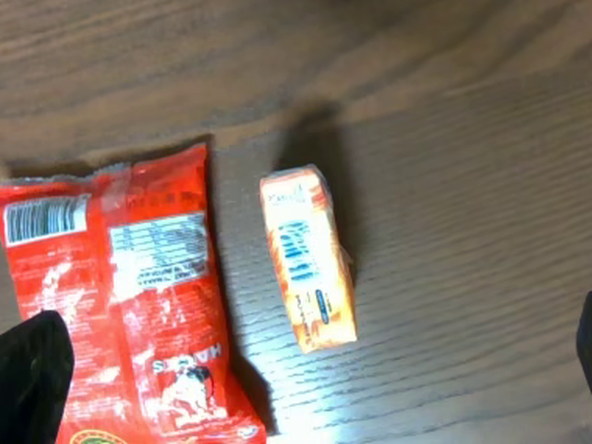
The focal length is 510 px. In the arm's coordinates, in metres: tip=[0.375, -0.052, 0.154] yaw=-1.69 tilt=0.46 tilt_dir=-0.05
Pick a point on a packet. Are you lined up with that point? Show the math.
Packet: at (304, 246)
Spot straight below the gripper: (322, 255)
Gap right in the image ≈ -0.007 m
Gap up in the image ≈ 0.003 m
Image right, in the arm's axes = (cos(yaw), sin(yaw)) = (cos(-1.69), sin(-1.69)) = (-0.119, -0.993)
Image up, in the arm's axes = (-sin(yaw), cos(yaw)) = (0.993, -0.119)
Move = gap right × image right + gap up × image up = -0.007 × (-0.119, -0.993) + 0.003 × (0.993, -0.119) = (0.004, 0.007) m
New position = tip + move = (0.375, -0.052) + (0.004, 0.007) = (0.379, -0.045) m
Length of the move = √(0.004² + 0.007²) = 0.008 m
Lined up (within 0.02 m)? 0.008 < 0.02, so yes
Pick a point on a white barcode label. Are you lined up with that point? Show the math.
White barcode label: at (41, 218)
Spot straight below the gripper: (322, 255)
Gap right in the image ≈ -0.131 m
Gap up in the image ≈ 0.011 m
Image right, in the arm's axes = (cos(yaw), sin(yaw)) = (cos(-1.69), sin(-1.69)) = (-0.119, -0.993)
Image up, in the arm's axes = (-sin(yaw), cos(yaw)) = (0.993, -0.119)
Move = gap right × image right + gap up × image up = -0.131 × (-0.119, -0.993) + 0.011 × (0.993, -0.119) = (0.027, 0.129) m
New position = tip + move = (0.375, -0.052) + (0.027, 0.129) = (0.402, 0.077) m
Length of the move = √(0.027² + 0.129²) = 0.132 m
Lined up (within 0.02 m)? 0.132 ≥ 0.02, so no
